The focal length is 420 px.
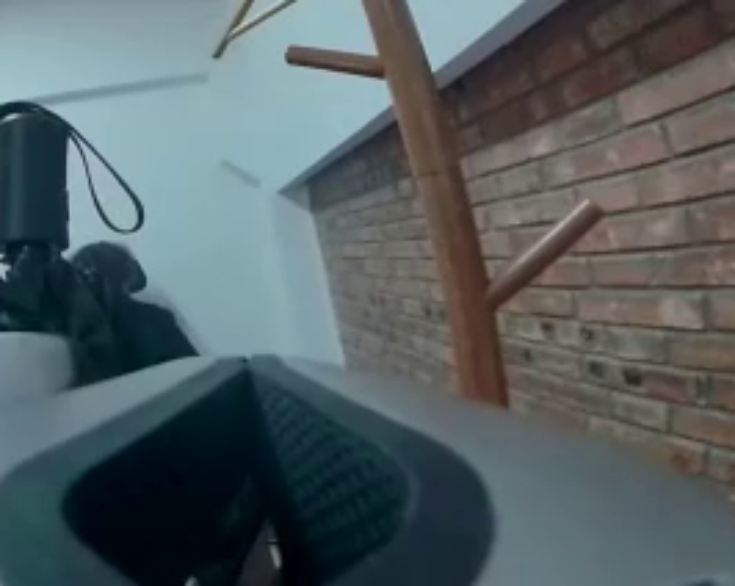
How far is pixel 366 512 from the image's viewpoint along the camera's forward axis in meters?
0.082

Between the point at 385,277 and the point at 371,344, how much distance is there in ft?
1.243

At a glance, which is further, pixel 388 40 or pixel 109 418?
pixel 388 40

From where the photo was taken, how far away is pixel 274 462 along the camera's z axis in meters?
0.105

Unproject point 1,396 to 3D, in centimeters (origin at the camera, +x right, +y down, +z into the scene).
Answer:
(-10.0, 3.9, 9.6)

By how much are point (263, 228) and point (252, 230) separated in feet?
0.190

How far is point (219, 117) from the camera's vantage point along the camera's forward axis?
6.231 ft

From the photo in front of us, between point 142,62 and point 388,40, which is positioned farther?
point 142,62

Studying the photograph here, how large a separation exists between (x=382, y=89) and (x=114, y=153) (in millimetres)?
1535

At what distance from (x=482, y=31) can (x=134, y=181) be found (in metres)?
1.779

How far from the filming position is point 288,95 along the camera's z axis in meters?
1.412

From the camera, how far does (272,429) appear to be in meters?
0.106

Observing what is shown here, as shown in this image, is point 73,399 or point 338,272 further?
point 338,272

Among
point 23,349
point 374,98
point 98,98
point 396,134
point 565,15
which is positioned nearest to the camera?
point 23,349

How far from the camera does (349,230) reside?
1.629m

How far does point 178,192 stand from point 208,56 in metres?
0.775

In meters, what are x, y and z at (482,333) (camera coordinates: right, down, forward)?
(0.075, 0.027, 0.293)

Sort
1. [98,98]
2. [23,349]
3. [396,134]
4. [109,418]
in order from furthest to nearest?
[98,98] → [396,134] → [23,349] → [109,418]

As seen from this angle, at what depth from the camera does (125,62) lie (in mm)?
1661

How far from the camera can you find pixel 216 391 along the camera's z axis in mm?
97

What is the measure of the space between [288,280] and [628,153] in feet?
5.373

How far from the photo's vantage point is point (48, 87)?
1.507 metres

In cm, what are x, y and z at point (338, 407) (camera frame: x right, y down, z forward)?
(-0.5, 2.4, 9.1)
